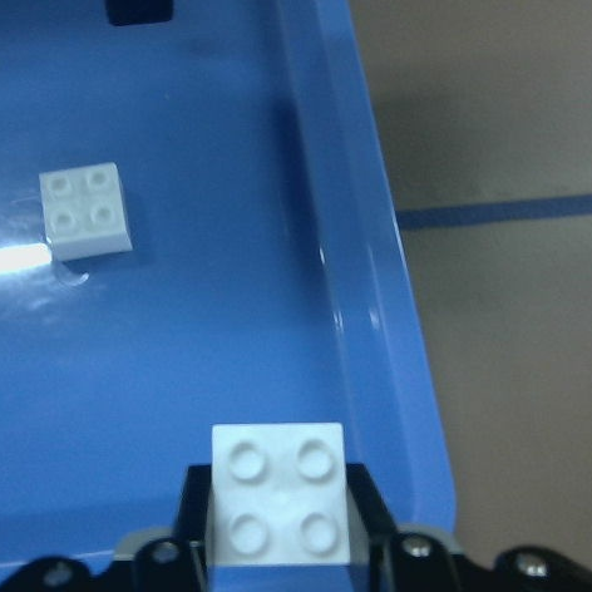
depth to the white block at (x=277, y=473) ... 5 inches
